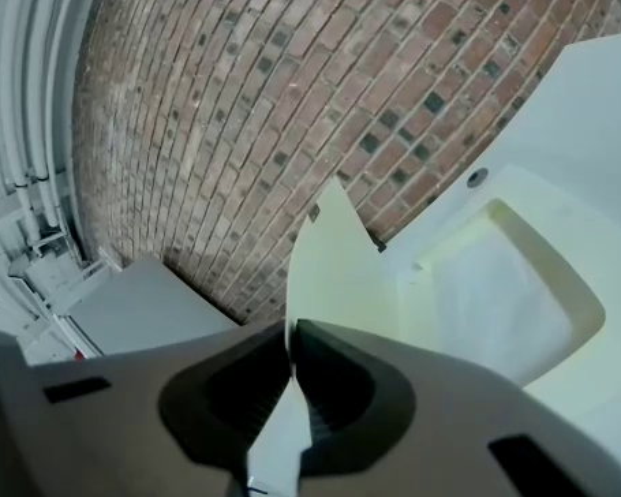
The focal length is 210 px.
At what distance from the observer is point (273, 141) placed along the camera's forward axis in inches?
21.31

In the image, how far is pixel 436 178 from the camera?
489 mm

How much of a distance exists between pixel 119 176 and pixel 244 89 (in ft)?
2.897

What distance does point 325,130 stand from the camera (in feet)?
1.618

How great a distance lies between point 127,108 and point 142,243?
764mm

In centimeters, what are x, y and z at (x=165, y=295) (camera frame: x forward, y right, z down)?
(85.6, -68.3, 24.1)

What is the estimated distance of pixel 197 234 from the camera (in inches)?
32.76

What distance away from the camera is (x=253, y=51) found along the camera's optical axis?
0.403 metres

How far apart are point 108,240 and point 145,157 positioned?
3.411 ft

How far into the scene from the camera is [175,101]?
0.523 metres

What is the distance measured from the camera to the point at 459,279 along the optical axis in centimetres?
30.3

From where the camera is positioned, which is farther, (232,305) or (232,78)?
(232,305)

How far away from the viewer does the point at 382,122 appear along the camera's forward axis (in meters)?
0.448

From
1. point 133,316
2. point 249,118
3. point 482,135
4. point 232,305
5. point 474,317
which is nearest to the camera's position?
point 474,317

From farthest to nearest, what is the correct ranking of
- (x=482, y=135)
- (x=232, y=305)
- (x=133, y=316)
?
(x=232, y=305) > (x=133, y=316) > (x=482, y=135)

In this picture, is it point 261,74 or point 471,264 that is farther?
point 261,74

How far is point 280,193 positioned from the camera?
629 mm

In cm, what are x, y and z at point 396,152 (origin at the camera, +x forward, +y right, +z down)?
(48.1, 22.7, -24.5)

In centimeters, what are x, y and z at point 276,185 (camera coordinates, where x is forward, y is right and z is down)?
(61.6, -10.6, -19.8)

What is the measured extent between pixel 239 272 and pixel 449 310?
0.800 meters

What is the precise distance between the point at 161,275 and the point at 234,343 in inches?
42.79

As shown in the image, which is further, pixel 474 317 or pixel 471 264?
pixel 471 264

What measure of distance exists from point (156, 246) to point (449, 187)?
134.0 centimetres
